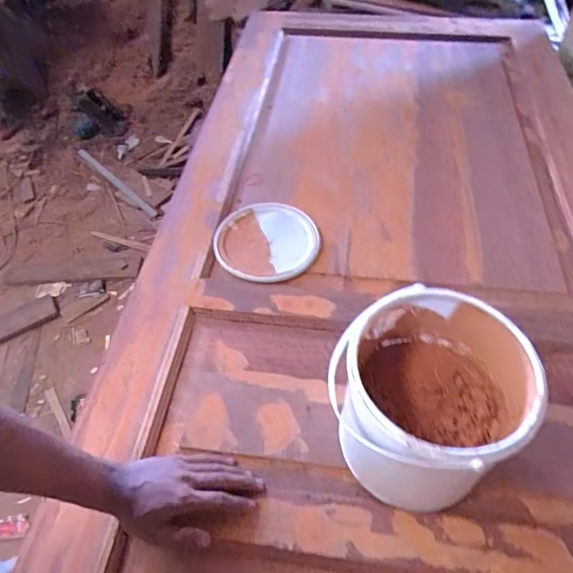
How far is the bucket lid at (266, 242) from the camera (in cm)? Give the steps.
Edge pixels: (212, 242), (321, 242)
Physical size ≈ 18.5 cm
Size in pixels = 321 - 212 = 109 px
Focal length ≈ 460 px
Depth = focal length * physical size / size in pixels = 460 * 18.5 / 109 = 78.1 cm
